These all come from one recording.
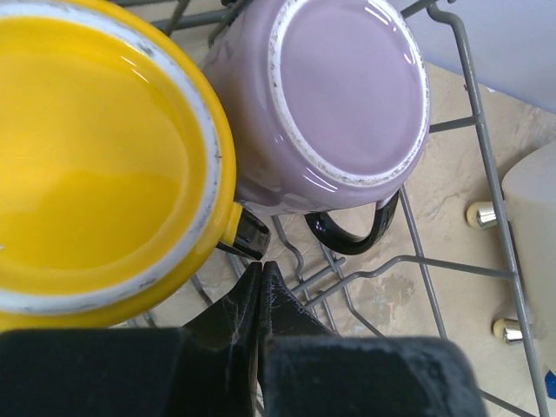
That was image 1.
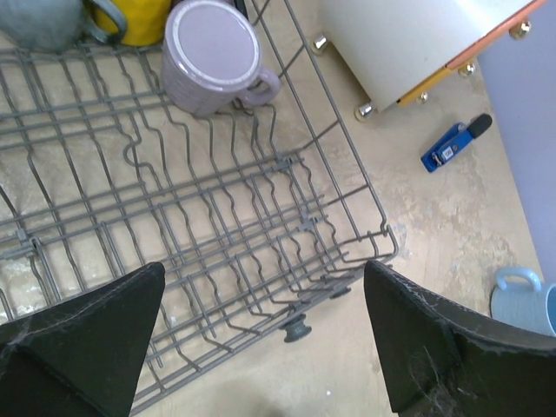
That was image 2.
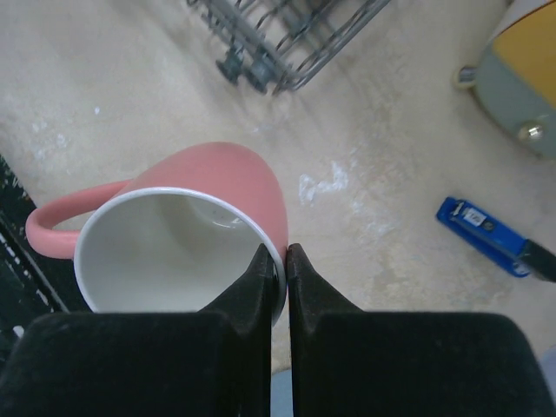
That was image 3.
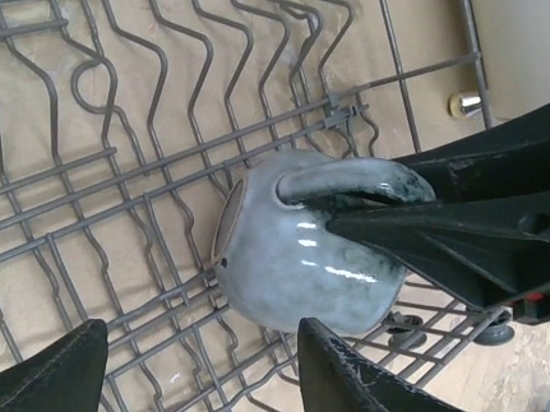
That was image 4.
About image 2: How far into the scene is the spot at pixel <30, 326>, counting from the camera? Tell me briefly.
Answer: Close to 79 mm.
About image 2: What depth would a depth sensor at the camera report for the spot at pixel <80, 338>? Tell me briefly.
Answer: Approximately 85 mm.
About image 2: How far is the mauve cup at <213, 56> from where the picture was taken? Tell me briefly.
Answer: Estimated at 341 mm.
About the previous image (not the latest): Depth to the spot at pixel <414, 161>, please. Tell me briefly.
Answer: 397 mm.
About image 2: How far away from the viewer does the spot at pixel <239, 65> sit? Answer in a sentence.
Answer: The spot at pixel <239, 65> sits about 354 mm away.
